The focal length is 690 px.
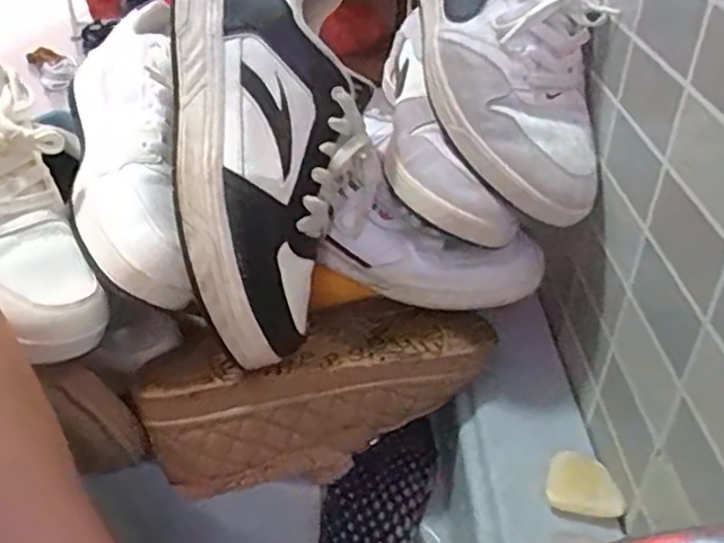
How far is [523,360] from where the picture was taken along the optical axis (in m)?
0.518

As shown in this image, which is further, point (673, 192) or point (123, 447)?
point (123, 447)

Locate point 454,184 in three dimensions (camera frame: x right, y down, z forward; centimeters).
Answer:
(5.6, -5.5, 43.7)

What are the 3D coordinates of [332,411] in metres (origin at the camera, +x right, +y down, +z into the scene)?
(-0.021, 0.092, 0.470)

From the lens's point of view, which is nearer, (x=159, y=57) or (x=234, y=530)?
(x=159, y=57)

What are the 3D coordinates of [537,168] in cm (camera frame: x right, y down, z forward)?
(10.3, -6.3, 42.4)

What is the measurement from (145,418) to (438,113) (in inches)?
10.96

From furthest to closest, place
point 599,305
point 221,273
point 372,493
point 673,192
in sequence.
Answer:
1. point 372,493
2. point 599,305
3. point 221,273
4. point 673,192

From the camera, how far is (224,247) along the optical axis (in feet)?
1.328

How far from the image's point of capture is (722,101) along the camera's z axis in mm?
309

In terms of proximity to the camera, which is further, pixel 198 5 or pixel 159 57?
pixel 159 57

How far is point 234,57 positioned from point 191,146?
0.065 m

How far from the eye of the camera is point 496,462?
450 millimetres

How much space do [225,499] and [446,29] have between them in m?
0.386

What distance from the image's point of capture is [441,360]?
0.462 metres

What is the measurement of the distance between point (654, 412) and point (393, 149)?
22.9 centimetres

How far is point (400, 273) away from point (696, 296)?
0.665ft

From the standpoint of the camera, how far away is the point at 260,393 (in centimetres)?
45.7

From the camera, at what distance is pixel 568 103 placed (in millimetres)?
457

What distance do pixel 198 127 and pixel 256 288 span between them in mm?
106

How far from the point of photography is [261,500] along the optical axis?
21.06 inches

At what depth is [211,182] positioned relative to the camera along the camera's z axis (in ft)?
1.325

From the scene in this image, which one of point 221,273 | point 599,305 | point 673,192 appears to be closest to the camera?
point 673,192
